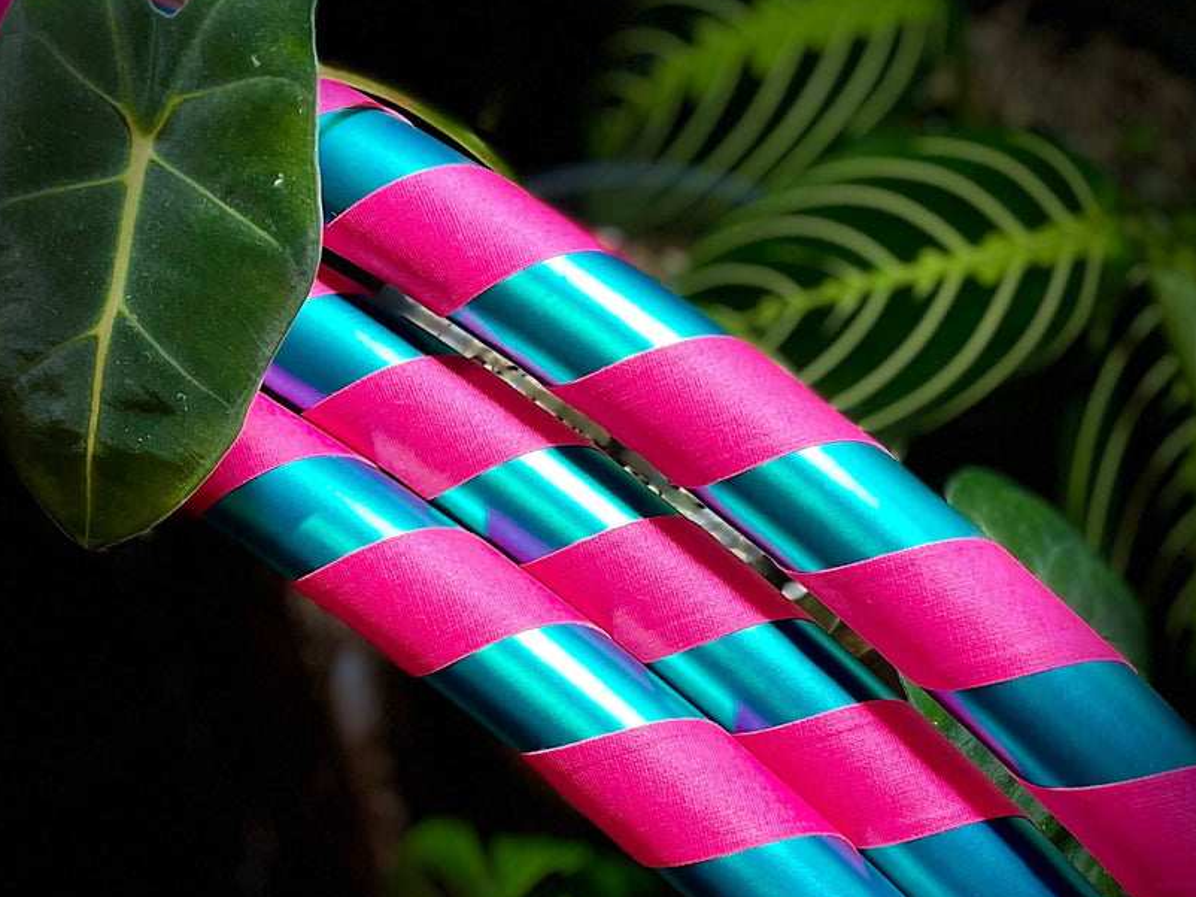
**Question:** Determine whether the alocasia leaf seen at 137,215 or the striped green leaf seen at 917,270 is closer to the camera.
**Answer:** I'd say the alocasia leaf.

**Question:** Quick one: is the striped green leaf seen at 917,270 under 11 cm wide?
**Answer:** yes

